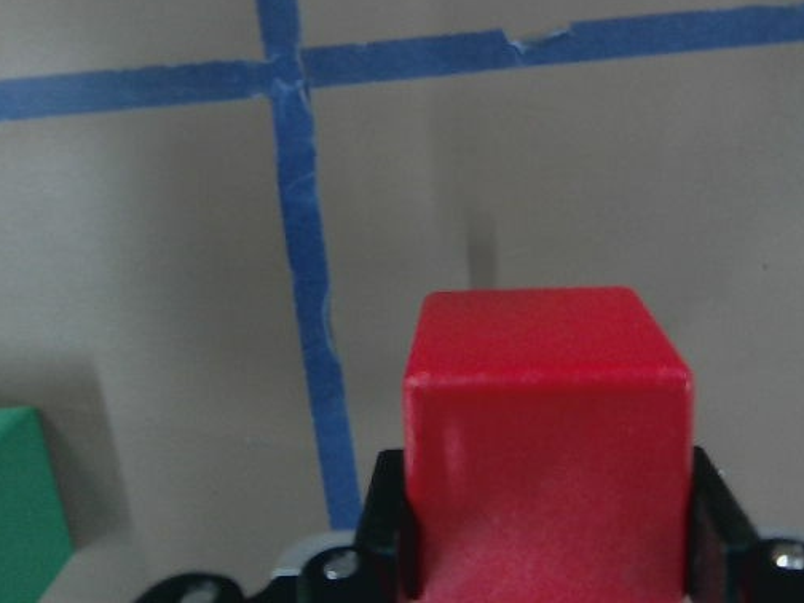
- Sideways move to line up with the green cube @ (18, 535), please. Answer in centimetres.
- To line the gripper up with the green cube @ (18, 535), it needs to move 13.1 centimetres to the left.
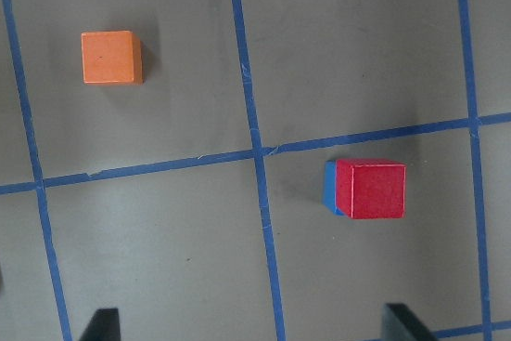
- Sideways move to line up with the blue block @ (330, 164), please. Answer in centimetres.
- To line the gripper up with the blue block @ (330, 164), it needs to move 10.9 centimetres to the right.
